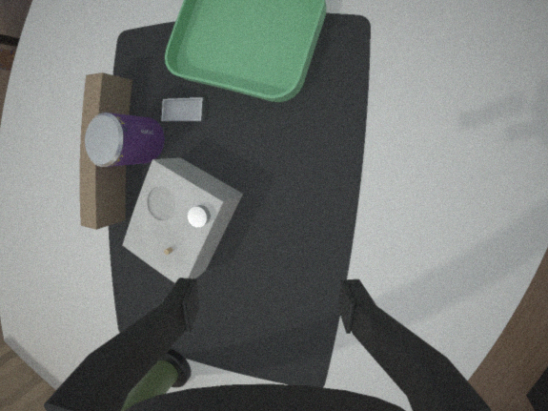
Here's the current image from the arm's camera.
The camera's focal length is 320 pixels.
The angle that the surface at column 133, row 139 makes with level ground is 90°.
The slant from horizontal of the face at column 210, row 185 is 90°.
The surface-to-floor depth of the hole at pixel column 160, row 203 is 0.4 cm.
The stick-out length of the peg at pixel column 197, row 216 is 1.2 cm.
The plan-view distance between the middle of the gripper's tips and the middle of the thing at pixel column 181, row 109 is 24.6 cm.
